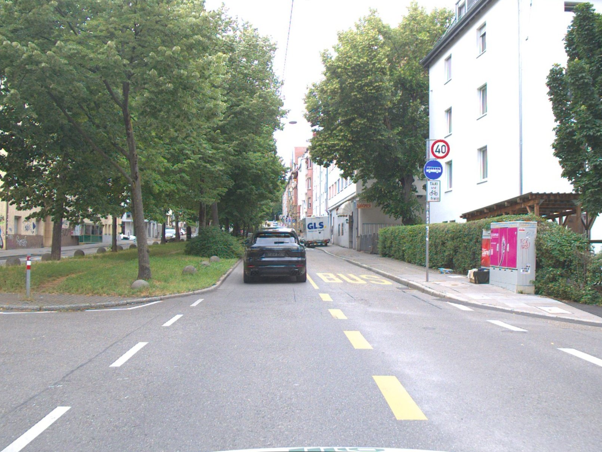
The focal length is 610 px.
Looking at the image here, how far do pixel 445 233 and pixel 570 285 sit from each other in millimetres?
8639

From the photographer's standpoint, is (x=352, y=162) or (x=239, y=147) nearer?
(x=239, y=147)

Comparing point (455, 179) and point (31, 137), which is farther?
point (455, 179)

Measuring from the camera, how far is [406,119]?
42.8 m

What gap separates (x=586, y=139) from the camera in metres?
15.4

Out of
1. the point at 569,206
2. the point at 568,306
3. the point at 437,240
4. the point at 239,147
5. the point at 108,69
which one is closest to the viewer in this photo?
the point at 108,69

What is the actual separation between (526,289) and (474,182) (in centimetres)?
1427

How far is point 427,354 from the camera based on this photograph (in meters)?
7.71

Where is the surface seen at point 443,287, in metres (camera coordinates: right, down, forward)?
(3.98, 1.65, 16.95)

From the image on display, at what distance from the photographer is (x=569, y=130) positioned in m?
16.3

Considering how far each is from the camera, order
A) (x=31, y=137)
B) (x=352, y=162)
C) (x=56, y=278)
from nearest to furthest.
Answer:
1. (x=31, y=137)
2. (x=56, y=278)
3. (x=352, y=162)

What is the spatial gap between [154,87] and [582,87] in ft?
34.4

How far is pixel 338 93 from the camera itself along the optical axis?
3542 centimetres

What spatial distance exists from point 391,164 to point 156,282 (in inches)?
1088

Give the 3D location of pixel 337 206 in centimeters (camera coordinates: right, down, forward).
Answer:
(356, -182, 5921)

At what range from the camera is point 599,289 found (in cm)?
1458

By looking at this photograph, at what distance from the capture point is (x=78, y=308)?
13.0 m

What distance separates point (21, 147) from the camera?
16.4 meters

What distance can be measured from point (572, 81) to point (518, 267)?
4.71 metres

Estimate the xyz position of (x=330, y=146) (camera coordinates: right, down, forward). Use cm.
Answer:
(178, -458, 3661)

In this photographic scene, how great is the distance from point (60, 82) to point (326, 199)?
62.1 metres

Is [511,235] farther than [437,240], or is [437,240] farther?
[437,240]

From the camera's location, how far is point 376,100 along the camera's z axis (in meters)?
36.8
